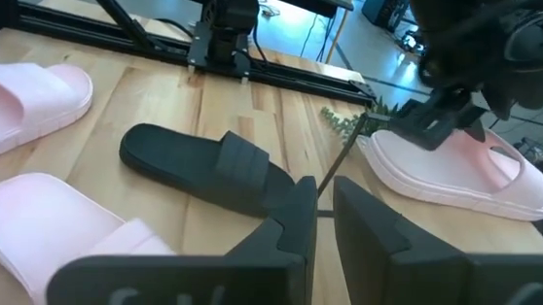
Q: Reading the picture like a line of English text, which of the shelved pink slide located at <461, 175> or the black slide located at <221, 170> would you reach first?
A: The black slide.
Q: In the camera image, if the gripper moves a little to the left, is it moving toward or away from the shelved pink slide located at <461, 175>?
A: Away from.
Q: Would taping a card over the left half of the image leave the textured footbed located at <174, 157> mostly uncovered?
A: No.
